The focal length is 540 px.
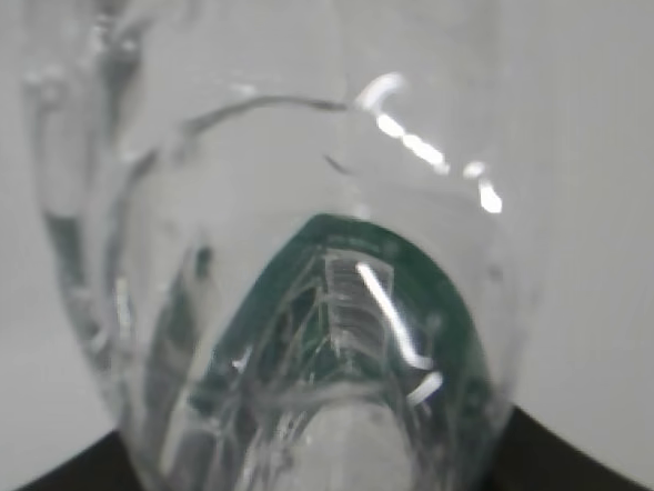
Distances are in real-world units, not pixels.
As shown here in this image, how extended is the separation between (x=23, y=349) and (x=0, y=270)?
0.154ft

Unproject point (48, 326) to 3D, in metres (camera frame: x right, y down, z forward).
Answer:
(-0.150, 0.043, 0.297)

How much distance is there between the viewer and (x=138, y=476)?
67mm

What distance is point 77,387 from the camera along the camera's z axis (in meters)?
0.329

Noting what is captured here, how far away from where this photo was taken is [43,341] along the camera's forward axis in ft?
0.973

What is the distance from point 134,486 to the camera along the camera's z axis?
6.4cm

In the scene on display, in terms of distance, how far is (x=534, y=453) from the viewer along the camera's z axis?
0.236 ft

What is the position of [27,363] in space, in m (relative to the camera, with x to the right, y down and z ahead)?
(-0.156, 0.061, 0.288)

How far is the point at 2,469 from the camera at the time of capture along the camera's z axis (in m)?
0.282

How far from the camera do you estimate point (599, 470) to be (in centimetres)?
6.9

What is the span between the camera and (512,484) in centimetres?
6.4

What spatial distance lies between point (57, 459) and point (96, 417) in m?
0.034

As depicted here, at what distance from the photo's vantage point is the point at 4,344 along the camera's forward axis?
0.892ft

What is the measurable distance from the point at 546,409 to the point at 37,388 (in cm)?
30.4

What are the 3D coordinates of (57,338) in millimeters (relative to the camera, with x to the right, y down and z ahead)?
(-149, 51, 305)
